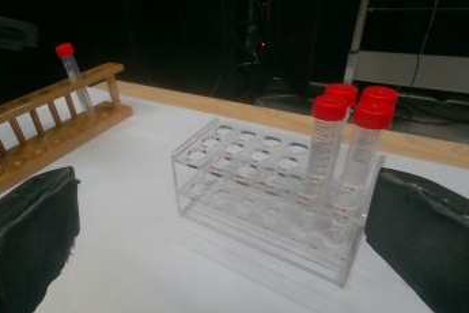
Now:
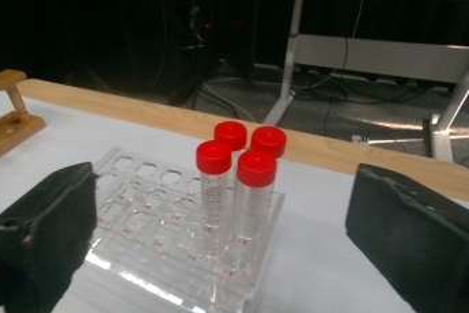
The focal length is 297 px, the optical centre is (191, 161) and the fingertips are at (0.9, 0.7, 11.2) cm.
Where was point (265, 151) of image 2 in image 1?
[380, 101]
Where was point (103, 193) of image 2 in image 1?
[210, 152]
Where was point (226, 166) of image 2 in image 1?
[341, 115]
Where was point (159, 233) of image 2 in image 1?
[267, 181]
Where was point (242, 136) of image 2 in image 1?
[354, 94]
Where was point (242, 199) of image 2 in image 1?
[352, 146]
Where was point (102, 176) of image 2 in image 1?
[208, 139]
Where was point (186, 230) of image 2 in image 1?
[290, 183]
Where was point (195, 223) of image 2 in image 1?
[297, 179]
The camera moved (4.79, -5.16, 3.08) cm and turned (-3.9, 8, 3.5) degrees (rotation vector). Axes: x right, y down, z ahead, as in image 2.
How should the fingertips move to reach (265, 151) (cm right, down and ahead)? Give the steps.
In image 1: (380, 101)
Lens distortion: small
Corrected for the turn = (380, 101) rotated by (3.9, -8, -3.5) degrees = (324, 75)
Parallax in y = 75 - 151 = -76 px
Pixels from centre = 75 - 161 = -86 px
Depth = (focal length × move down - pixels from centre × move ahead) / parallax = (297 × (-5.16) - (-86) × 3.08) / (-76) = (-1532.52 - (-264.88)) / (-76) = -1267.64 / (-76) = 16.7 cm
Right of the camera = (x - centre x) × depth / focal length = (265 - 191) × 16.7 / 297 = 4.2 cm
Down from the camera = (y - centre y) × depth / focal length = (151 - 161) × 16.7 / 297 = -0.6 cm
Offset = (right, down, depth) - fingertips = (4.2, -0.6, 16.7) - (0.9, 0.7, 11.2) = (3.3, -1.3, 5.5) cm
Would the fingertips close on that exact spot? no
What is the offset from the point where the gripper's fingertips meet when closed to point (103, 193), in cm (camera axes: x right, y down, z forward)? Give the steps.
In image 1: (210, 152)
Lens distortion: small
Corrected for the turn = (210, 152) rotated by (3.9, -8, -3.5) degrees = (167, 132)
Parallax in x = 167 - 103 = 64 px
Pixels from centre = 167 - 191 = -24 px
Depth = (focal length × move right - pixels from centre × move ahead) / parallax = (297 × 4.79 - (-24) × 3.08) / 64 = (1422.63 - (-73.92)) / 64 = 1496.55 / 64 = 23.4 cm
Right of the camera = (x - centre x) × depth / focal length = (103 - 191) × 23.4 / 297 = -6.9 cm
Down from the camera = (y - centre y) × depth / focal length = (193 - 161) × 23.4 / 297 = 2.5 cm
Offset = (right, down, depth) - fingertips = (-6.9, 2.5, 23.4) - (0.9, 0.7, 11.2) = (-7.8, 1.8, 12.2) cm
Would the fingertips close on that exact spot? no
